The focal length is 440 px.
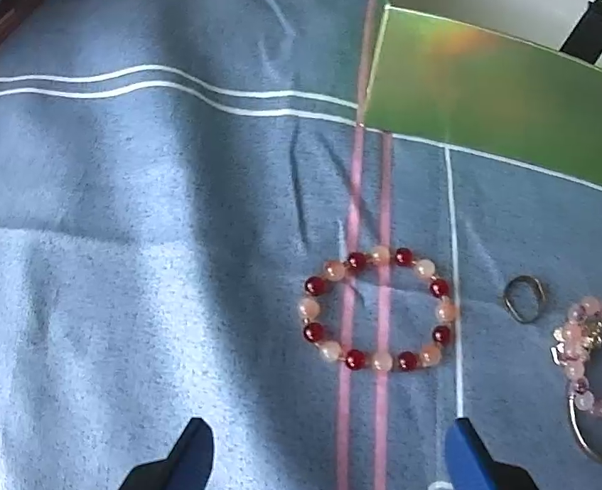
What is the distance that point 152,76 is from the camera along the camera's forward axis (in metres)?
0.225

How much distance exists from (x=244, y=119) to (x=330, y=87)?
0.050 m

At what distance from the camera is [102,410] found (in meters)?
0.149

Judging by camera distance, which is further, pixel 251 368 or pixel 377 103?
pixel 377 103

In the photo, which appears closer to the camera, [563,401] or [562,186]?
[563,401]

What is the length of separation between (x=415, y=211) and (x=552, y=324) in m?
0.081

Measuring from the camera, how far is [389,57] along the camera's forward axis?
172 mm

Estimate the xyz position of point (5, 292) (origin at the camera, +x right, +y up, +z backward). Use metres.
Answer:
(-0.140, -0.017, -0.171)

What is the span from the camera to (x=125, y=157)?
203 mm

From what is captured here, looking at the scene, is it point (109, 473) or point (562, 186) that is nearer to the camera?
point (109, 473)

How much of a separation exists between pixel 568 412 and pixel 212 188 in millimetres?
184

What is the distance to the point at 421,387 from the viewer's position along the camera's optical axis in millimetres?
156

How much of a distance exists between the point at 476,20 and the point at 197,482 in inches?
12.73

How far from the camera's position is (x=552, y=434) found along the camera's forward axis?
14.6cm

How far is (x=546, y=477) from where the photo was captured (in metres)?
0.137

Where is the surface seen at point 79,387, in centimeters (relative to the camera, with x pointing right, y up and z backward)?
(-9.0, -5.4, -15.3)

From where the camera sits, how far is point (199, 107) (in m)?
0.216

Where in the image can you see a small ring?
(524,298)

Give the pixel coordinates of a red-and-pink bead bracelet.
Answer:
[374,309]
